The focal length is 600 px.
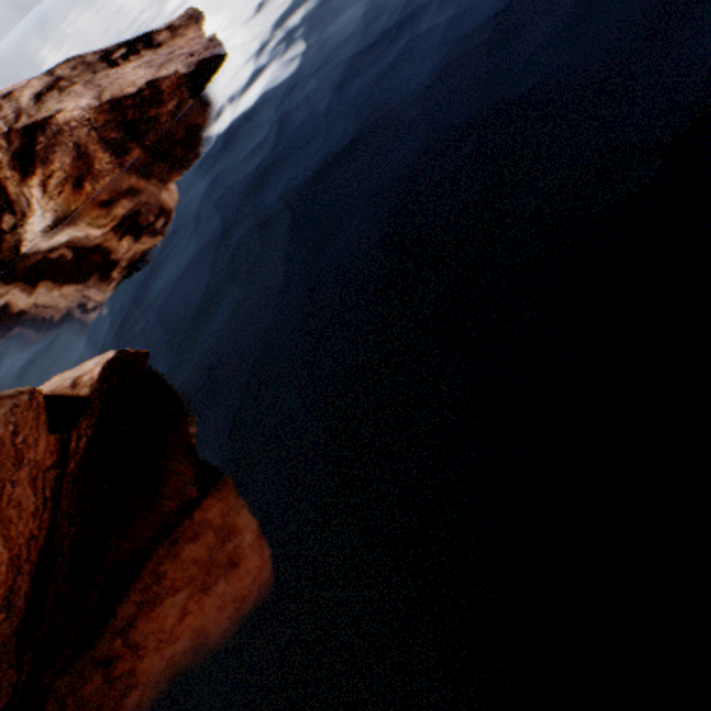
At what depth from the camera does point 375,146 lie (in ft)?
77.6

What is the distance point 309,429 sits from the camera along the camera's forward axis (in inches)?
704

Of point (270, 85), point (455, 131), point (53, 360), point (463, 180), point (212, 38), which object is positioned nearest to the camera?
point (463, 180)

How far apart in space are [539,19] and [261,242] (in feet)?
47.2

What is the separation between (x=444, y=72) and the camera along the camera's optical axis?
23.1m

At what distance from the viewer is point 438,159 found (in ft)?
66.6

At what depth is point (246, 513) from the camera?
1794 cm

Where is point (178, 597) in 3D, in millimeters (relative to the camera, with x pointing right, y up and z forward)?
(-4500, -6244, 18066)

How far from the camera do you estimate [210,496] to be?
1932cm

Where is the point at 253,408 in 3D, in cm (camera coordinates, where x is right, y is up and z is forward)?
(-306, -153, 2010)

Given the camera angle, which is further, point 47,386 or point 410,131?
point 47,386

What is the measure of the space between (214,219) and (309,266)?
32.2 feet

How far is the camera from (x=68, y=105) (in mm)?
44473

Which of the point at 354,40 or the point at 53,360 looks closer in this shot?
the point at 354,40

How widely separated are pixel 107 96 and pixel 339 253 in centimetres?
3190

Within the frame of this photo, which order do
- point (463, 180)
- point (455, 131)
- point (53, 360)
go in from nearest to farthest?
point (463, 180) → point (455, 131) → point (53, 360)

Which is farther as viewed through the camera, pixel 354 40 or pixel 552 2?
pixel 354 40

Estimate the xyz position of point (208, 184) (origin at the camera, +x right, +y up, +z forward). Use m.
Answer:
(-7.77, 9.38, 32.82)

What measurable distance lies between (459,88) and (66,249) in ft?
102

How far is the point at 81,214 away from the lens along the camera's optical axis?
45237 mm

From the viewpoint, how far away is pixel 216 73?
43926 mm

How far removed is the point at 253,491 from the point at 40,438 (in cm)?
691

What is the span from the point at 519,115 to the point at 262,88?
2219 centimetres
